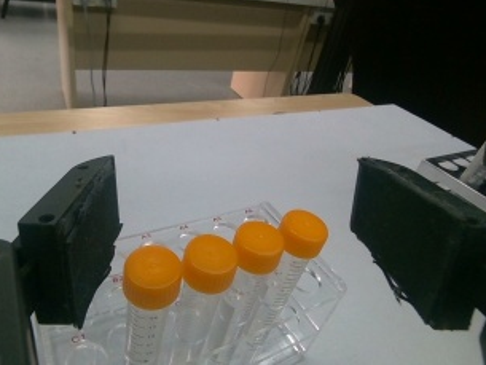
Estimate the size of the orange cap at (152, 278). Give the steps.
Real size ≈ 2.1 cm
Edge pixels: (152, 246), (152, 308)
Size in the image = 308 - 246 = 62 px
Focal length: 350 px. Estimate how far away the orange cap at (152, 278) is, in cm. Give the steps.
Depth = focal length · real size / size in the image = 350 · 2.1 / 62 = 11.9 cm
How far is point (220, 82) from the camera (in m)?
2.58
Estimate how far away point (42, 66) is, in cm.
241.3
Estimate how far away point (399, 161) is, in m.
0.48
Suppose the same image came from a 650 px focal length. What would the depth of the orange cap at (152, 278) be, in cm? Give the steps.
Depth = focal length · real size / size in the image = 650 · 2.1 / 62 = 22.0 cm
